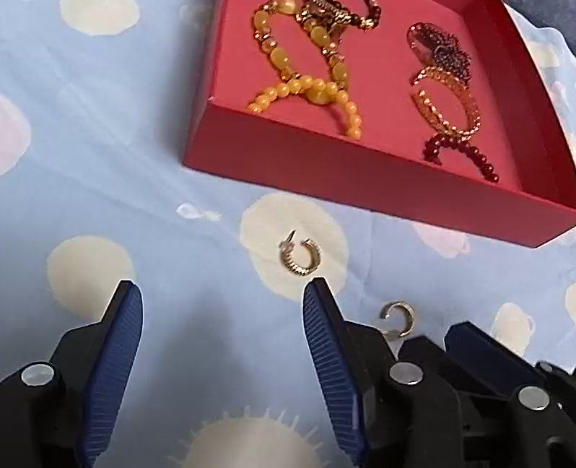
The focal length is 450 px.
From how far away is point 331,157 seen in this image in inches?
7.06

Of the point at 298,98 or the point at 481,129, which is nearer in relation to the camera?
the point at 298,98

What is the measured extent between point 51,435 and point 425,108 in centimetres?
27.1

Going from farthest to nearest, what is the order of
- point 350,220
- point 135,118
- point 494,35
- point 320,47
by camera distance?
1. point 494,35
2. point 320,47
3. point 350,220
4. point 135,118

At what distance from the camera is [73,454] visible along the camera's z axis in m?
0.065

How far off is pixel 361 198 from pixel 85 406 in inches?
6.47

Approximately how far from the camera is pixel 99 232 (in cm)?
16.4

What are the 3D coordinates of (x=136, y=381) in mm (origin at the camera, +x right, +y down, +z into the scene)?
(-53, 56, 150)

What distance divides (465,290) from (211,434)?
15.4cm

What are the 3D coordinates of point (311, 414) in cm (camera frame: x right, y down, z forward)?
(1.1, 7.5, 17.3)

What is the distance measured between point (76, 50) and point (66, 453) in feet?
0.633

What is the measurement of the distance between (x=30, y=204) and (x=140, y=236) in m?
0.047

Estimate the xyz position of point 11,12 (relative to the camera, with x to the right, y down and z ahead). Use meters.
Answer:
(-0.145, -0.115, 0.180)

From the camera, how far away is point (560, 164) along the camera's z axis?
0.854 ft

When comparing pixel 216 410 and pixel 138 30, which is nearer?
pixel 216 410

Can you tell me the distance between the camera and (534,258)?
271 mm

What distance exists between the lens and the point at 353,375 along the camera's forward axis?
86 mm

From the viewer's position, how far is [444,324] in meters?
0.218

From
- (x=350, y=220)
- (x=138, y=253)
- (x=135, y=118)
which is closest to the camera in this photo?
(x=138, y=253)

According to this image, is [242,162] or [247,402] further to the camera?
[242,162]

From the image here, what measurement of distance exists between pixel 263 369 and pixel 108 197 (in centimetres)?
9.4

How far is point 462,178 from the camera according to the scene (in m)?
0.192

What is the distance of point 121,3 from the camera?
212mm
